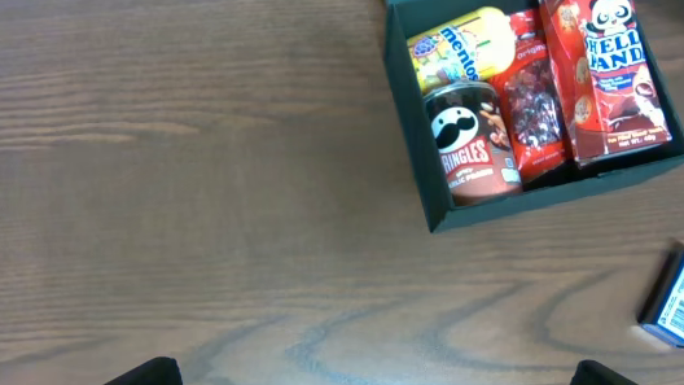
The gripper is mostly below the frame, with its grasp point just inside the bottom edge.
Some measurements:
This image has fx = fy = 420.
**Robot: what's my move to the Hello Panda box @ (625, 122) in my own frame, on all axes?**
Right 19.3cm / up 0.8cm / forward 25.2cm

